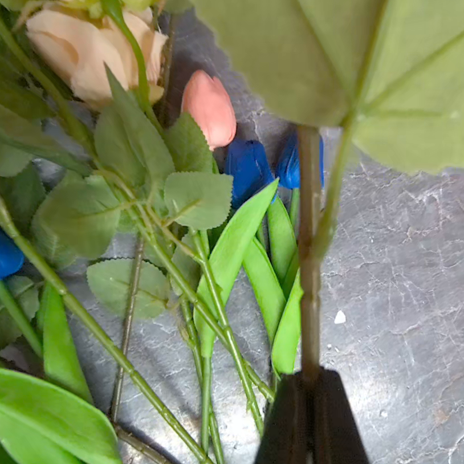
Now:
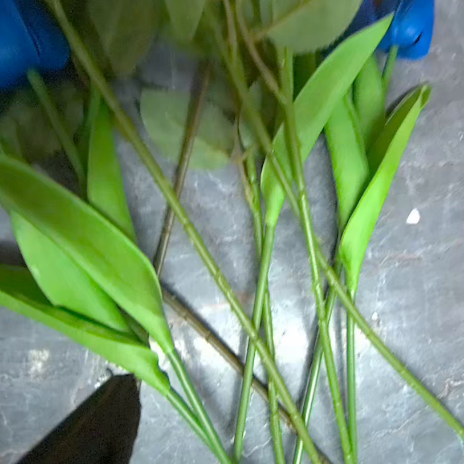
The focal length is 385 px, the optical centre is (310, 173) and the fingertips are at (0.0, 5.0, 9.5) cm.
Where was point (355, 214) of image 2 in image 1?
[279, 333]
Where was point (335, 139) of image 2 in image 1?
[253, 273]
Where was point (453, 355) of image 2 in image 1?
[398, 436]
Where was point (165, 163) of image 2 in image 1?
[113, 319]
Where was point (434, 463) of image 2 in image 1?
out of view
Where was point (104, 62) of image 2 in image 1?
[51, 260]
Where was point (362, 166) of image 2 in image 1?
[278, 292]
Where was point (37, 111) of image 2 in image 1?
[0, 308]
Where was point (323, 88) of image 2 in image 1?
[231, 243]
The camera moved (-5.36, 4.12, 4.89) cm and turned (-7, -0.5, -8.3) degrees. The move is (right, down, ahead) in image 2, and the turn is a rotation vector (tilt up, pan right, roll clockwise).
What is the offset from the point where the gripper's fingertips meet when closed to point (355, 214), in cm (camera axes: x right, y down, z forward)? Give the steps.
Match in image 1: (279, 333)
Lens distortion: small
Without the rotation = (279, 333) rotated by (7, 0.5, 8.3) degrees = (265, 275)
Parallax in x = 265 - 355 = -90 px
Pixels from centre = 265 - 310 = -45 px
Depth = (focal length · move right - pixels from centre · move ahead) / parallax = (385 · (-5.36) - (-45) · 4.89) / (-90) = (-2063.6 - (-220.05)) / (-90) = -1843.55 / (-90) = 20.5 cm
Right of the camera ≈ 2.4 cm
Down from the camera ≈ 2.0 cm
From the fingertips = (right, down, depth) - fingertips = (2.4, 2.0, 20.5) - (0.0, 5.0, 9.5) = (2.4, -3.0, 11.0) cm
If I closed now, would that point be between the fingertips? no
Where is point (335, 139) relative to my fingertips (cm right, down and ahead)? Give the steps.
Match in image 1: (253, 273)
Lens distortion: small
Without the rotation = (253, 273) rotated by (7, 0.5, 8.3) degrees = (248, 215)
Parallax in x = 248 - 335 = -87 px
Pixels from centre = 248 - 310 = -62 px
Depth = (focal length · move right - pixels from centre · move ahead) / parallax = (385 · (-5.36) - (-62) · 4.89) / (-87) = (-2063.6 - (-303.18)) / (-87) = -1760.42 / (-87) = 20.2 cm
Right of the camera = (x - centre x) · depth / focal length = (335 - 310) · 20.2 / 385 = 1.3 cm
Down from the camera = (y - centre y) · depth / focal length = (139 - 173) · 20.2 / 385 = -1.8 cm
From the fingertips = (right, down, depth) - fingertips = (1.3, -1.8, 20.2) - (0.0, 5.0, 9.5) = (1.3, -6.8, 10.7) cm
If I closed now, would that point be between the fingertips? no
